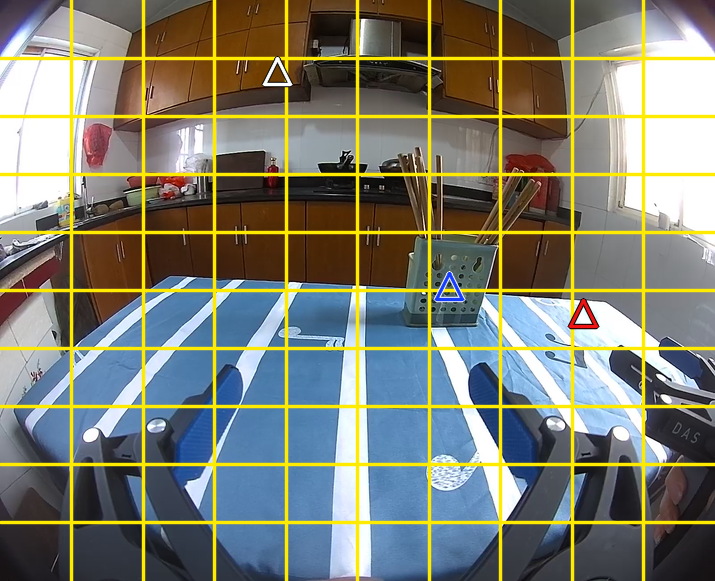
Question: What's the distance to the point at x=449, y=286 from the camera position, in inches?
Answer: The point at x=449, y=286 sits about 15.5 inches away.

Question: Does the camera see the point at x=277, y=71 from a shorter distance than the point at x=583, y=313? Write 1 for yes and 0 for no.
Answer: 0

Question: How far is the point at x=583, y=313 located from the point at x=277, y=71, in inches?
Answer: Somewhere around 74.3 inches.

